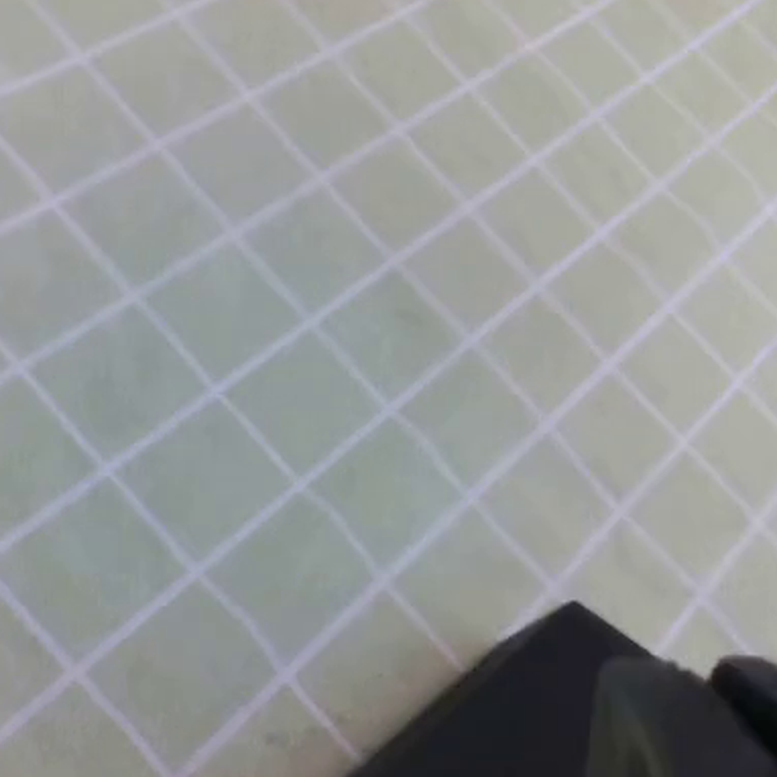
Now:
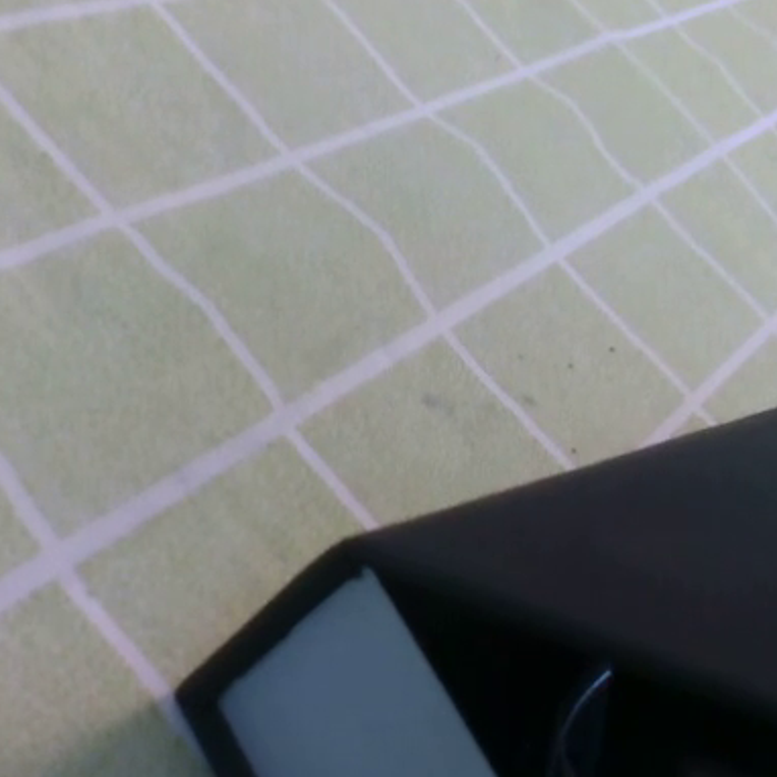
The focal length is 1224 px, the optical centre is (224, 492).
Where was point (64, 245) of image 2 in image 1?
[48, 705]
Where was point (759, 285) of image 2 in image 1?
[556, 548]
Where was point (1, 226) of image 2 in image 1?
[12, 704]
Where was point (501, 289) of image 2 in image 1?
[338, 631]
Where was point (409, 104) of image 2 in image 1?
[287, 485]
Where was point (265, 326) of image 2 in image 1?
[169, 723]
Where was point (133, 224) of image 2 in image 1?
[90, 672]
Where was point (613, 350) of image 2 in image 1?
[418, 655]
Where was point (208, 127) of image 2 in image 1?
[140, 569]
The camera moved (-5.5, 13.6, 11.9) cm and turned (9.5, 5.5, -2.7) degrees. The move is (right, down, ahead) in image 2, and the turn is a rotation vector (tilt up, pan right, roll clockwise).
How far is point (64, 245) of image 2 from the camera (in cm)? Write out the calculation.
Match in image 1: (48, 705)
Lens distortion: small
Without the rotation = (48, 705) rotated by (-9.5, -5.5, 2.7) degrees = (-100, 917)
Disparity in y = 917 − 245 = 672 px
Pixels from centre = 917 − 492 = 425 px
Depth = (focal length × move down − pixels from centre × move ahead) ÷ disparity = (1224 × 13.6 − 425 × 11.9) ÷ 672 = (16646.4 − 5057.5) ÷ 672 = 11588.9 ÷ 672 = 17.2 cm
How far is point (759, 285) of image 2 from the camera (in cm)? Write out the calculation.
Match in image 1: (556, 548)
Lens distortion: small
Without the rotation = (556, 548) rotated by (-9.5, -5.5, 2.7) degrees = (431, 765)
Disparity in y = 765 − 285 = 480 px
Pixels from centre = 765 − 492 = 273 px
Depth = (focal length × move down − pixels from centre × move ahead) ÷ disparity = (1224 × 13.6 − 273 × 11.9) ÷ 480 = (16646.4 − 3248.7) ÷ 480 = 13397.7 ÷ 480 = 27.9 cm
